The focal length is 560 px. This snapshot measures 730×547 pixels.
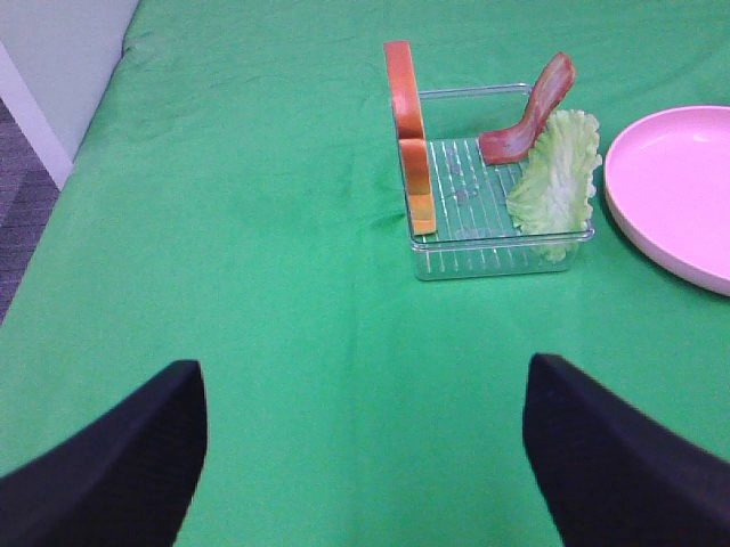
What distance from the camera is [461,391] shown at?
1.257 ft

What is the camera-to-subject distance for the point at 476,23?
27.45 inches

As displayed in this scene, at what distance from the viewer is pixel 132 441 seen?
0.09 metres

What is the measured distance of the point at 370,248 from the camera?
1.538 ft

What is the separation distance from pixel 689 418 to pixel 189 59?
2.017 feet

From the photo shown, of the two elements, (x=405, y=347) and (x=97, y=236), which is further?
(x=97, y=236)

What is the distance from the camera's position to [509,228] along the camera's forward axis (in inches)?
18.72

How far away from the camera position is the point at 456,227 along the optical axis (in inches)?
18.87

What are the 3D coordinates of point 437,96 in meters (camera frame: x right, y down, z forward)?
(0.070, -0.143, 0.528)

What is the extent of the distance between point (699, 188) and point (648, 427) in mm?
468

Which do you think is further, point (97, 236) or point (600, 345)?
point (97, 236)

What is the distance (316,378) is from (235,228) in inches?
6.53

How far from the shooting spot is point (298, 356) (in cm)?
40.6

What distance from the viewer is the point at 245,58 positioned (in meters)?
0.67

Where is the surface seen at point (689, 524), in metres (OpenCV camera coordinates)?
(0.038, 0.032, 0.065)

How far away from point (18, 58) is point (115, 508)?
1.746 feet

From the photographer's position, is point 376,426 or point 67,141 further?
point 67,141

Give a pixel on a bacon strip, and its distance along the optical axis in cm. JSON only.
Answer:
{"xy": [530, 108], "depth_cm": 51.4}
